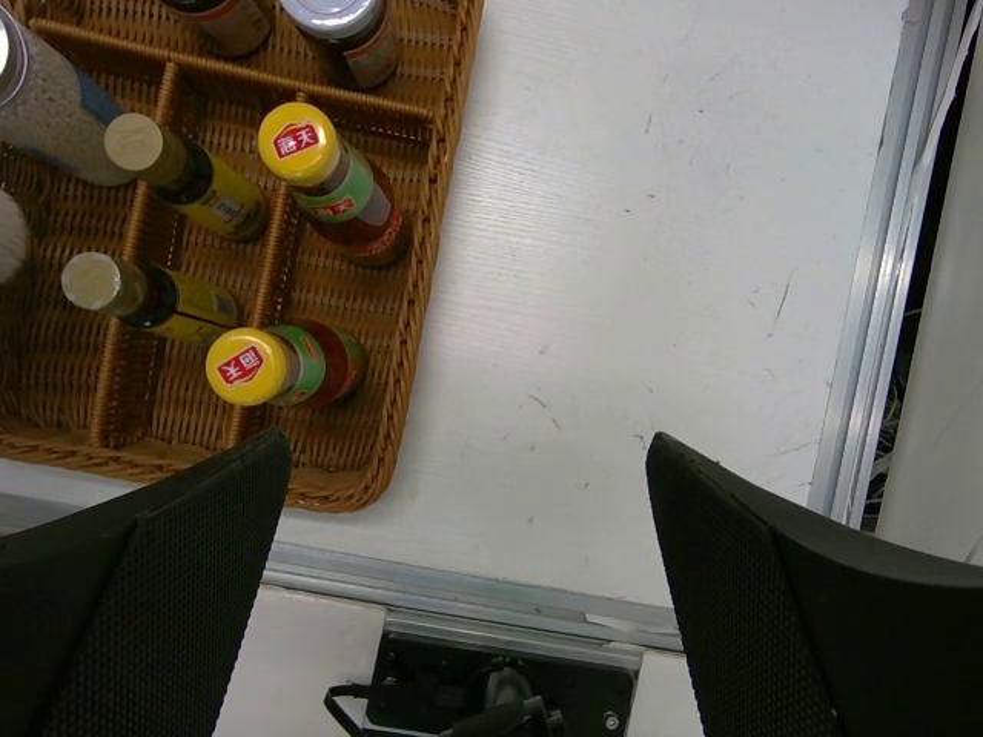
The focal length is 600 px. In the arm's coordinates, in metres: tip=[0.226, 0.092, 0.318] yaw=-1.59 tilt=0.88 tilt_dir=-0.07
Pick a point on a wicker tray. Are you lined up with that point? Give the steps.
Wicker tray: pixel (103, 398)
Spot straight below the gripper: (461, 396)
Gap right in the picture ≈ -0.229 m
Gap up in the picture ≈ 0.000 m
Picture right, in the arm's axes = (cos(yaw), sin(yaw)) = (cos(-1.59), sin(-1.59)) = (-0.019, -1.000)
Picture up, in the arm's axes = (-sin(yaw), cos(yaw)) = (1.000, -0.019)
Move = gap right × picture right + gap up × picture up = -0.229 × (-0.019, -1.000) + 0.000 × (1.000, -0.019) = (0.004, 0.229) m
Goal = tip + move = (0.226, 0.092) + (0.004, 0.229) = (0.230, 0.321) m
Distance to move = √(0.004² + 0.229²) = 0.229 m
Lined up (within 0.02 m)? 0.229 ≥ 0.02, so no
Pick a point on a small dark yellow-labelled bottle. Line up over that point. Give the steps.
Small dark yellow-labelled bottle: pixel (192, 180)
Spot straight below the gripper: (461, 396)
Gap right in the picture ≈ -0.146 m
Gap up in the picture ≈ 0.120 m
Picture right, in the arm's axes = (cos(yaw), sin(yaw)) = (cos(-1.59), sin(-1.59)) = (-0.019, -1.000)
Picture up, in the arm's axes = (-sin(yaw), cos(yaw)) = (1.000, -0.019)
Move = gap right × picture right + gap up × picture up = -0.146 × (-0.019, -1.000) + 0.120 × (1.000, -0.019) = (0.123, 0.144) m
Goal = tip + move = (0.226, 0.092) + (0.123, 0.144) = (0.349, 0.236) m
Distance to move = √(0.123² + 0.144²) = 0.189 m
Lined up before the move (within 0.02 m)? 0.189 ≥ 0.02, so no
